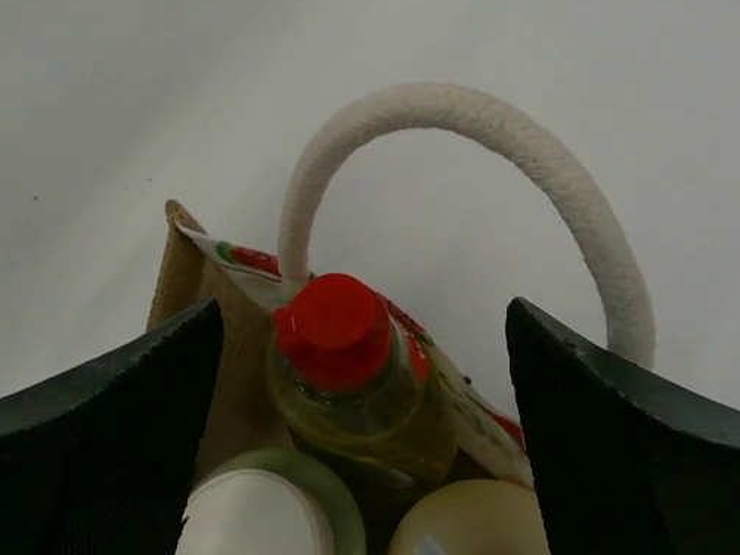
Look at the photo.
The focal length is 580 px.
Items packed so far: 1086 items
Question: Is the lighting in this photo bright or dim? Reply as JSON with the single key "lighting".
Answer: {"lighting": "dim"}

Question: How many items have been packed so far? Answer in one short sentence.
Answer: So far, 1086 items have been packed.

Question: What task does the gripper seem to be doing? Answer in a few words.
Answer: Picking or packing items in a bag

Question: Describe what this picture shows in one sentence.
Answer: Two dark gripper fingers reach over an open paper bag with a white rope handle, which holds a red-capped bottle of yellowish liquid and two other containers, on a pale surface.

